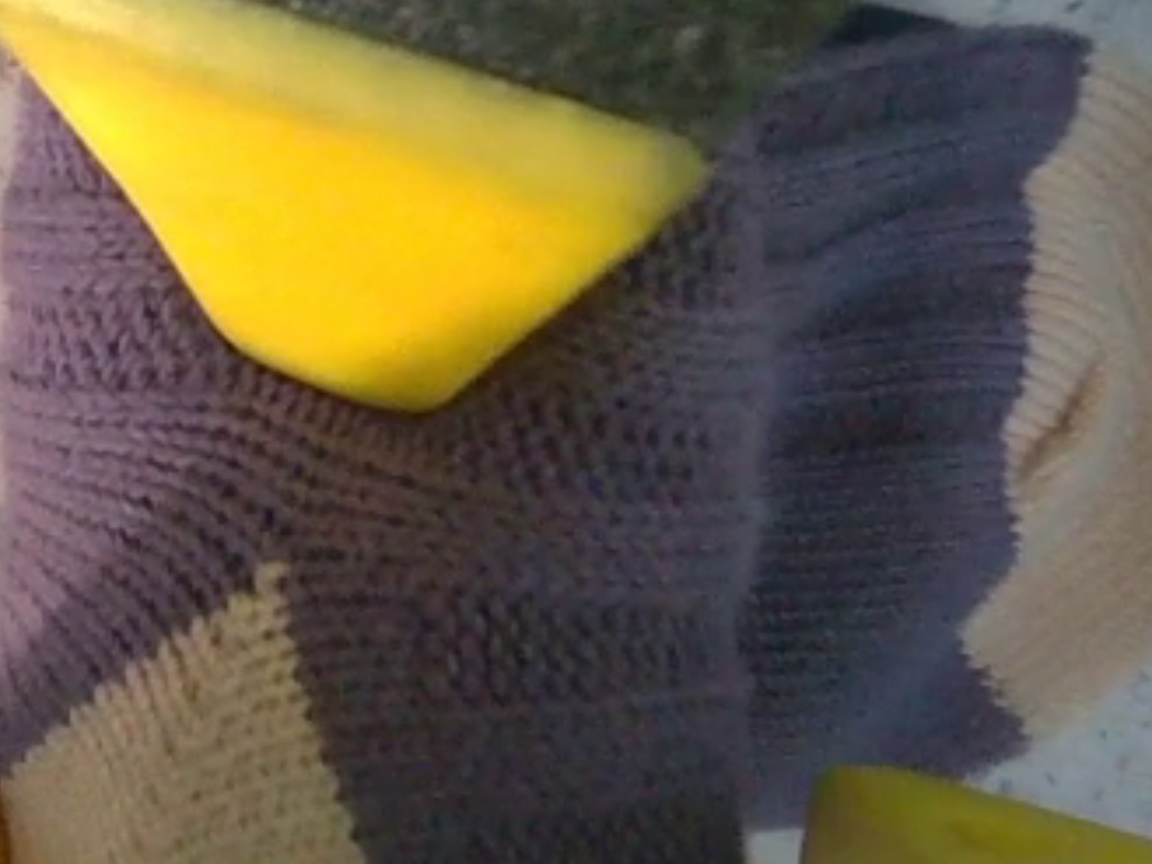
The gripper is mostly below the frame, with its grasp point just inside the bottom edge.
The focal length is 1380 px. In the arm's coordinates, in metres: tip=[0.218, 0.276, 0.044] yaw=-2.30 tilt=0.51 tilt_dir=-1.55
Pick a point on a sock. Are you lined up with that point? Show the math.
Sock: at (590, 526)
Where the gripper would land: (403, 837)
Gap right in the picture ≈ 0.007 m
Gap up in the picture ≈ 0.024 m
Picture right, in the arm's axes = (cos(yaw), sin(yaw)) = (cos(-2.30), sin(-2.30)) = (-0.666, -0.746)
Picture up, in the arm's axes = (-sin(yaw), cos(yaw)) = (0.746, -0.666)
Move = gap right · picture right + gap up · picture up = 0.007 · (-0.666, -0.746) + 0.024 · (0.746, -0.666) = (0.013, -0.021) m
New position = tip + move = (0.218, 0.276) + (0.013, -0.021) = (0.231, 0.255) m
Length of the move = √(0.013² + (-0.021)²) = 0.025 m
Lined up (within 0.02 m)? 0.025 ≥ 0.02, so no
